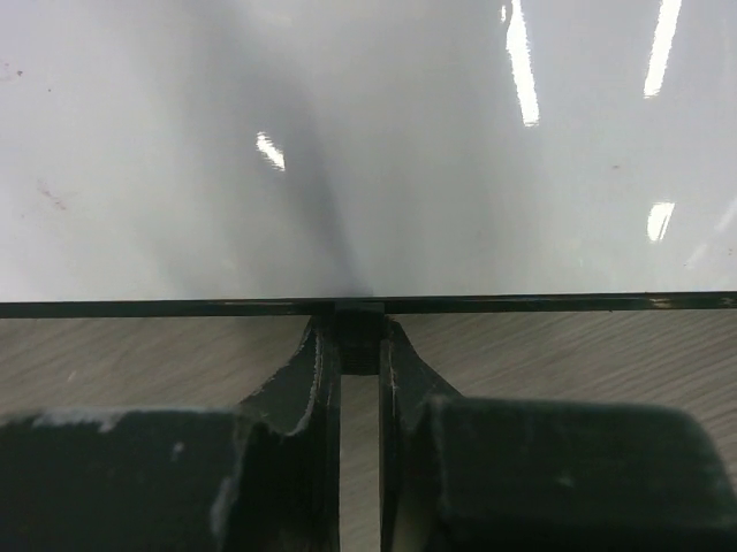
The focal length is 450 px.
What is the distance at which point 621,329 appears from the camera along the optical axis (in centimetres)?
15.0

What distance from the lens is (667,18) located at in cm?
13.5

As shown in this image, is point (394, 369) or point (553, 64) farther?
point (553, 64)

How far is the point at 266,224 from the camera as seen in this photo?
150 millimetres

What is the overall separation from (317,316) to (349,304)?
1.2 centimetres

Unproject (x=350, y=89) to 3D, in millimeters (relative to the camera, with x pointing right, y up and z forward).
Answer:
(-6, 59, 141)

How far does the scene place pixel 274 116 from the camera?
144 mm

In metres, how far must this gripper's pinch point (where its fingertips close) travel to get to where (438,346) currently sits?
0.027

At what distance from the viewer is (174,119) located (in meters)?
0.145

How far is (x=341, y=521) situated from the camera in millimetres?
160

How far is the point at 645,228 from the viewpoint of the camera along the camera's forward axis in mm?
146

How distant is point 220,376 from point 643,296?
14.5 centimetres

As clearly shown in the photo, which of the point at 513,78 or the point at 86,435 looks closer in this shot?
the point at 86,435

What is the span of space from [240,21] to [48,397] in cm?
14.3

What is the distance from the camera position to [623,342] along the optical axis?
151mm

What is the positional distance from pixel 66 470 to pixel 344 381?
0.126 meters

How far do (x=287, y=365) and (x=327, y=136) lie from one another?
76 millimetres

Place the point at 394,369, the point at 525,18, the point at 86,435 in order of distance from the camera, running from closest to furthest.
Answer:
1. the point at 86,435
2. the point at 394,369
3. the point at 525,18

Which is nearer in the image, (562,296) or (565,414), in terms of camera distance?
(565,414)

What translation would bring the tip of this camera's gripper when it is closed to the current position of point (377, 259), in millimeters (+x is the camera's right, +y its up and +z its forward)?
(6, 25, 1)

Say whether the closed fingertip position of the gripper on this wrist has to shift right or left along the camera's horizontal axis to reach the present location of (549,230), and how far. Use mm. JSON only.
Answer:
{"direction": "right", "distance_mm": 62}

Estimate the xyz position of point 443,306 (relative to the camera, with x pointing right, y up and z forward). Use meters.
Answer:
(0.025, -0.009, 0.151)

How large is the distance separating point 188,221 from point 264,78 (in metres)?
0.053

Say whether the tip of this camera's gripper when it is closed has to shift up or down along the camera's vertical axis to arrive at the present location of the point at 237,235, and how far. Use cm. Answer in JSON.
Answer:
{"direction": "up", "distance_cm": 3.3}

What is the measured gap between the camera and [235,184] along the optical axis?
0.487 ft

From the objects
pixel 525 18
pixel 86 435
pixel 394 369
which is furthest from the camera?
pixel 525 18

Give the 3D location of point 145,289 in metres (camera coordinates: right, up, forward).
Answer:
(-0.077, -0.004, 0.155)
